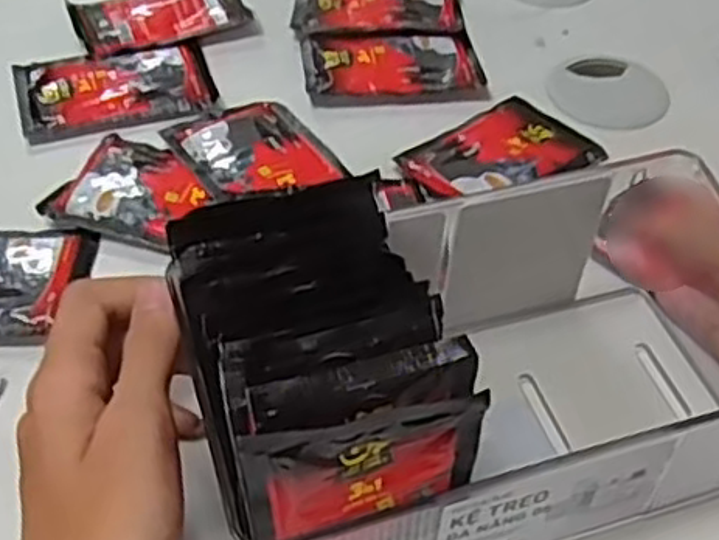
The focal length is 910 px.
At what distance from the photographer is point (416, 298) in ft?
0.93

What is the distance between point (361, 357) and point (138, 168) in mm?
225

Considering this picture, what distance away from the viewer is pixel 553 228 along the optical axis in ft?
1.29

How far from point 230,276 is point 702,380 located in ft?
0.70

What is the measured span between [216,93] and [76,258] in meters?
0.13

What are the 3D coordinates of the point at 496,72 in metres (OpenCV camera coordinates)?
(0.078, -0.113, 0.524)

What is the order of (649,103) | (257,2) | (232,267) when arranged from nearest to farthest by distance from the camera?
(232,267) → (649,103) → (257,2)

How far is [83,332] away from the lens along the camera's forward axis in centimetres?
30.7

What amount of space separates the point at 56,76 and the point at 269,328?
0.946 feet

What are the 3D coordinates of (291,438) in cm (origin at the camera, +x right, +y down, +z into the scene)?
(-1.8, 4.5, 23.9)

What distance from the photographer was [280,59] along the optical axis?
0.53 metres

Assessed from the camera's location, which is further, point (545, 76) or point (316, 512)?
point (545, 76)

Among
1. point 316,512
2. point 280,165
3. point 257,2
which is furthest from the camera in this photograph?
point 257,2

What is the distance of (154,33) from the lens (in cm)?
52.9

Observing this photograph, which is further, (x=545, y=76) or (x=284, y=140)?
(x=545, y=76)

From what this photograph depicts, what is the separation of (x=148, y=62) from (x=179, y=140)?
70mm

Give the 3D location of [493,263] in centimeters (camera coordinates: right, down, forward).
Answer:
(5.8, -0.3, 39.5)

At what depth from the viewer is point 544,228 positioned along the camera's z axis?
394mm

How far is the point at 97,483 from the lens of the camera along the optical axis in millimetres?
260

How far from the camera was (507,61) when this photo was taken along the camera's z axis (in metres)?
0.53

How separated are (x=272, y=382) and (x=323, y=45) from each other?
31.9cm

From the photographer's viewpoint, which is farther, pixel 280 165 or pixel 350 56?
pixel 350 56

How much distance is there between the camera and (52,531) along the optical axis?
269mm
